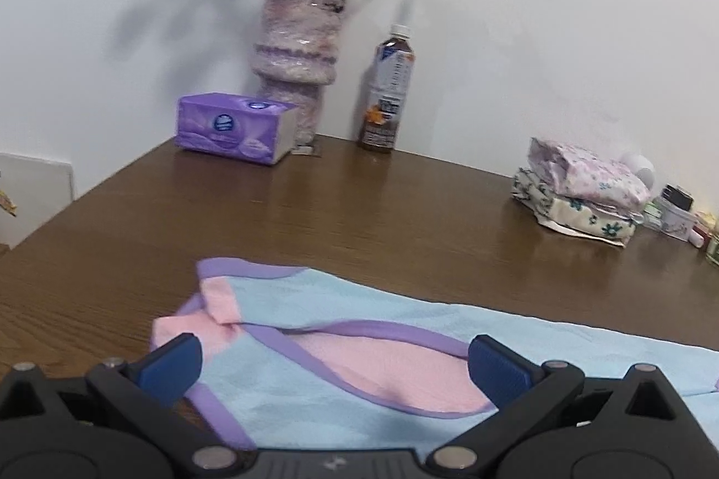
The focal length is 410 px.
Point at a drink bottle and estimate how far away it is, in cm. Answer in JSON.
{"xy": [388, 91], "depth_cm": 60.9}
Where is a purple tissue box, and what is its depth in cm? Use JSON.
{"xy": [234, 126], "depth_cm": 46.9}
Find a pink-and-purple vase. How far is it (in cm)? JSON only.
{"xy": [297, 63], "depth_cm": 55.0}
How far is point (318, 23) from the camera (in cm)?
52.8
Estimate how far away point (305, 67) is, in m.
0.56
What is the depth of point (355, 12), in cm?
62.0
